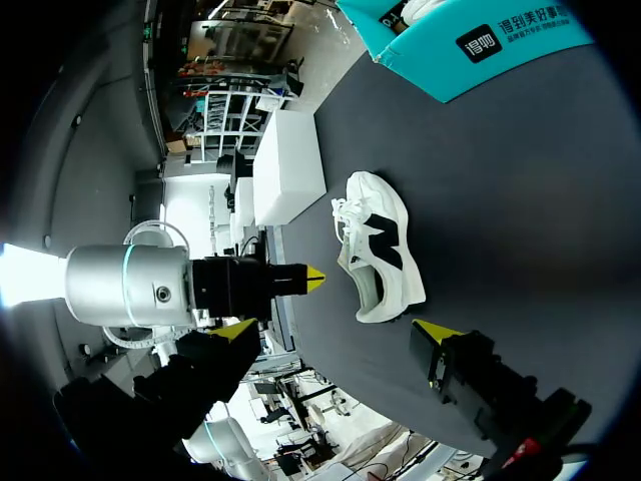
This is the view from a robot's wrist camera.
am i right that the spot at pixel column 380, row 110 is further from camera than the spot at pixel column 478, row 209 yep
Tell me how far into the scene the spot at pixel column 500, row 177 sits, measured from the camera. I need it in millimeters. 210 mm
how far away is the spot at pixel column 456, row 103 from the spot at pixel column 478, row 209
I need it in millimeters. 176 mm
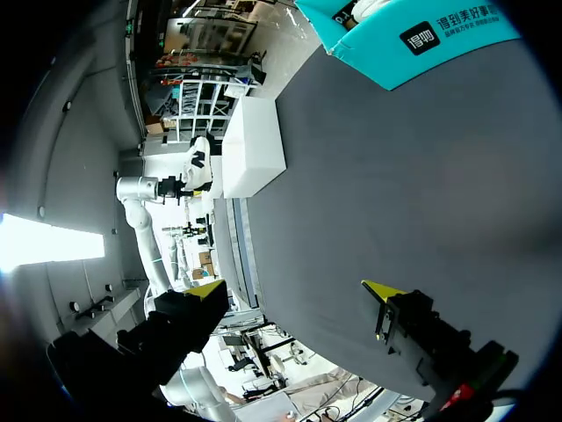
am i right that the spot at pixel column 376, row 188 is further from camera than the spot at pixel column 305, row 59 nope
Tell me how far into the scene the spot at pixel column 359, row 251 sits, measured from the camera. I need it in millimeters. 373 mm
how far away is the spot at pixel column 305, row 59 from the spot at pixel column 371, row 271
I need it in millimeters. 2235 mm
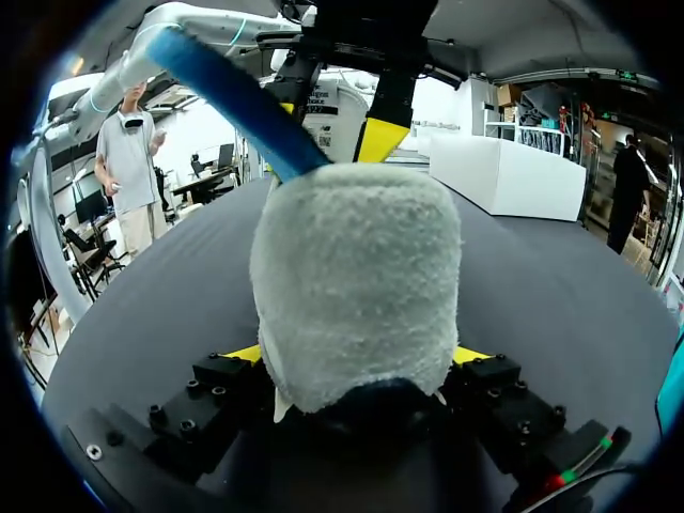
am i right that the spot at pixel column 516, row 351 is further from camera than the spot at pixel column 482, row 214 nope
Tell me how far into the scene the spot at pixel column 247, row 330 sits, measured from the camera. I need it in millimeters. 151 mm
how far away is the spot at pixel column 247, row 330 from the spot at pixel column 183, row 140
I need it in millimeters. 6030 mm
